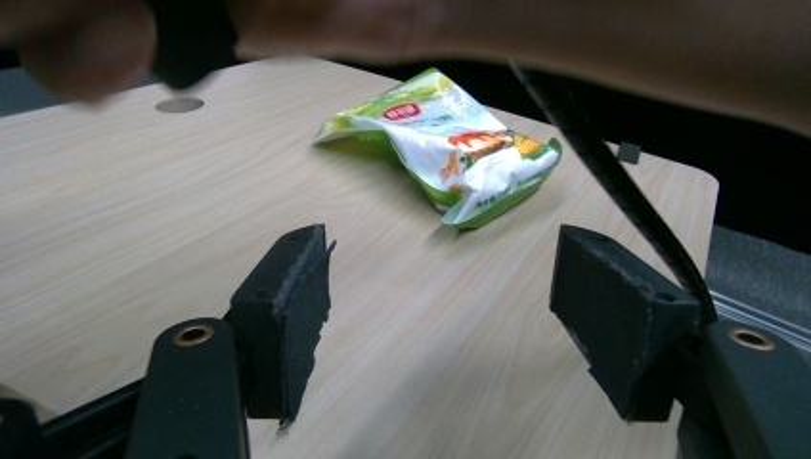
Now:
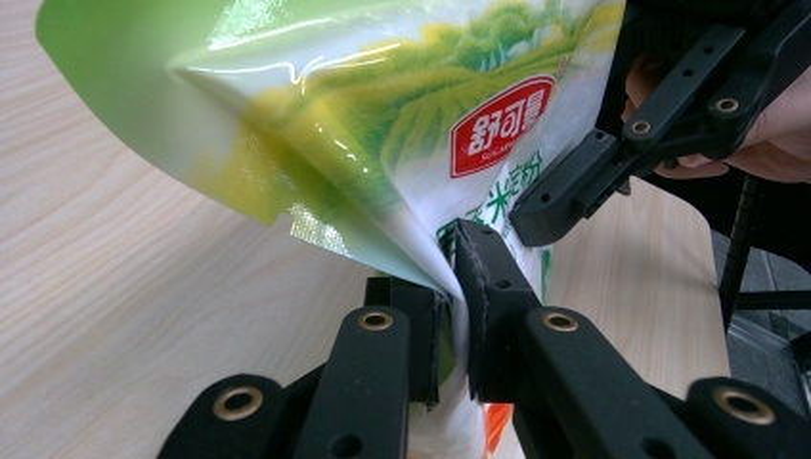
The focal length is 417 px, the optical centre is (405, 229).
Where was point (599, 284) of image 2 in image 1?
[593, 210]
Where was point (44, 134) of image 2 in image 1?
[232, 137]
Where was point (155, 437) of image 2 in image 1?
hidden
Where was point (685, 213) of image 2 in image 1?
[694, 175]
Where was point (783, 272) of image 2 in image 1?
out of view
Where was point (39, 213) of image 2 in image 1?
[229, 168]
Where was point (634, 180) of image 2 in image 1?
[645, 155]
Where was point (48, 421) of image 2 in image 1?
[234, 241]
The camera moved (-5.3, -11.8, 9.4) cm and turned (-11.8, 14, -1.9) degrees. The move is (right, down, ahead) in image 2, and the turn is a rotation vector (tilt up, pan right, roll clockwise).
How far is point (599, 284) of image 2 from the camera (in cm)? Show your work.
Match in image 1: (593, 210)
Lens distortion: small
Corrected for the turn = (593, 210) rotated by (11.8, -14, 1.9) degrees = (486, 131)
Disparity in y = 131 - 284 = -153 px
Pixels from centre = 131 - 229 = -98 px
Depth = (focal length * move down - pixels from centre * move ahead) / disparity = (417 * (-11.8) - (-98) * 9.4) / (-153) = (-4920.6 - (-921.2)) / (-153) = -3999.4 / (-153) = 26.1 cm
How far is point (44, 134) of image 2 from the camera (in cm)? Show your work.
Match in image 1: (232, 137)
Lens distortion: small
Corrected for the turn = (232, 137) rotated by (11.8, -14, 1.9) degrees = (80, 8)
Disparity in y = 8 - 134 = -126 px
Pixels from centre = 8 - 229 = -221 px
Depth = (focal length * move down - pixels from centre * move ahead) / disparity = (417 * (-11.8) - (-221) * 9.4) / (-126) = (-4920.6 - (-2077.4)) / (-126) = -2843.2 / (-126) = 22.6 cm
